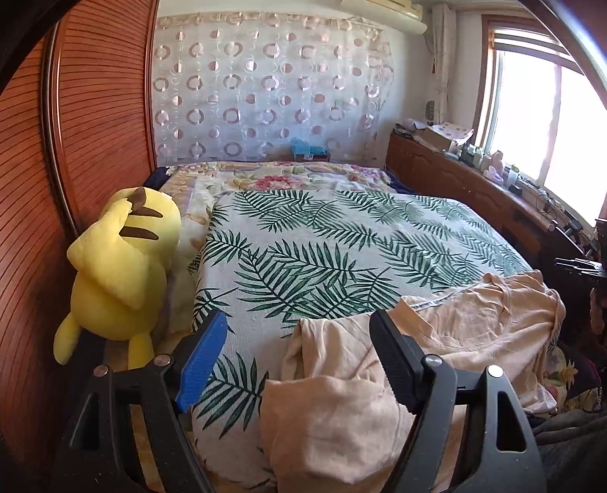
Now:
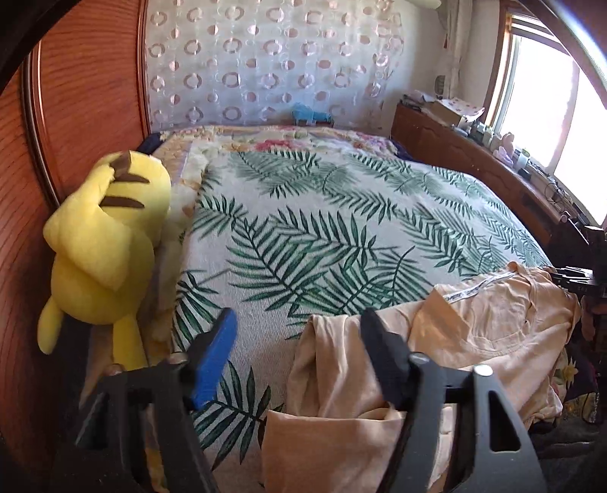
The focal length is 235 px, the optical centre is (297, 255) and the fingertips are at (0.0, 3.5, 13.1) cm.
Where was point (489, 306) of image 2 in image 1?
[455, 311]
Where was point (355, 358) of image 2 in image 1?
[332, 348]
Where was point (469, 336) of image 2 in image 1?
[433, 335]
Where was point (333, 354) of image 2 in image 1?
[314, 344]
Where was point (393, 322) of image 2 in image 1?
[363, 323]
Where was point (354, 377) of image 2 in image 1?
[331, 360]
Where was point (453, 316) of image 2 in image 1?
[418, 320]
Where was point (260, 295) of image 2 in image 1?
[261, 307]
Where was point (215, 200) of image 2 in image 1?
[224, 234]
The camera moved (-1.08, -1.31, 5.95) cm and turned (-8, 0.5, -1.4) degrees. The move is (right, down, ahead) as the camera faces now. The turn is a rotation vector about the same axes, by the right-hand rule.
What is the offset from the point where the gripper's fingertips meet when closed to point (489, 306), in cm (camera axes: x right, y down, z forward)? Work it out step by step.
Match in image 1: (455, 311)
Lens distortion: too large to triangulate
Depth by eye ≈ 18.3 cm
Right of the camera ≈ 20.5 cm
Down from the camera ≈ 5.5 cm
From the fingertips = (right, down, depth) - fingertips = (20.5, 5.5, 18.3) - (0.0, 3.5, 13.1) = (20.5, 2.0, 5.2) cm
Between the fingers? no
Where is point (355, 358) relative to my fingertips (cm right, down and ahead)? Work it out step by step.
Match in image 1: (332, 348)
Lens distortion: small
Corrected for the turn = (332, 348) rotated by (8, -0.5, 1.4) degrees = (327, 312)
Shift in y = 312 - 358 = -46 px
Pixels from centre = 312 - 255 = 57 px
Depth = (focal length · move down - pixels from centre · move ahead) / shift = (235 · (-1.31) - 57 · 5.95) / (-46) = (-307.85 - 339.15) / (-46) = -647 / (-46) = 14.1 cm
Right of the camera ≈ 3.8 cm
Down from the camera ≈ 6.9 cm
From the fingertips = (right, down, depth) - fingertips = (3.8, 6.9, 14.1) - (0.0, 3.5, 13.1) = (3.8, 3.4, 1.0) cm
Between the fingers? no
